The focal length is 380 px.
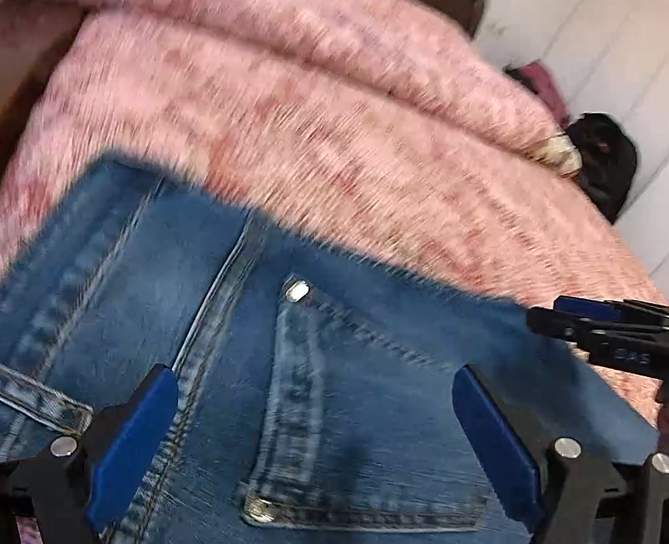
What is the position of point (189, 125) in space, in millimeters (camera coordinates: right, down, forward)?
(-113, -116, 270)

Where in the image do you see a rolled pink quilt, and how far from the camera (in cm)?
(283, 20), 52.5 cm

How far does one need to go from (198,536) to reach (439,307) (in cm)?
20.4

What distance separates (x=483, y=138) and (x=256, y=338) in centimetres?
87.3

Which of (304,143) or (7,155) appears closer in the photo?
(7,155)

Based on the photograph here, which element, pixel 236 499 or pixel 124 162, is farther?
pixel 124 162

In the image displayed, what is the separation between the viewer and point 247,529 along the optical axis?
0.10 m

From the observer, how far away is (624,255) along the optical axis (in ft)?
3.45

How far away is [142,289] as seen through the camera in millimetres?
143

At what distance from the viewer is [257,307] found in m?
0.17

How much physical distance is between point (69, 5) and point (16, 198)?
502mm

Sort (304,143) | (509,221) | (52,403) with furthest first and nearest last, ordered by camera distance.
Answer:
(509,221) > (304,143) > (52,403)

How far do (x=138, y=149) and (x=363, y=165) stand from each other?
228mm

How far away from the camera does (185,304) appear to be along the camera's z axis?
0.492 feet

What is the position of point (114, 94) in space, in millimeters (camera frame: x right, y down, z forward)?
(-177, -146, 249)

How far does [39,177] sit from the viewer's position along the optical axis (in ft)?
0.54

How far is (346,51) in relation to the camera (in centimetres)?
59.8

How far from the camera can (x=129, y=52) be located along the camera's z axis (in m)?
0.31
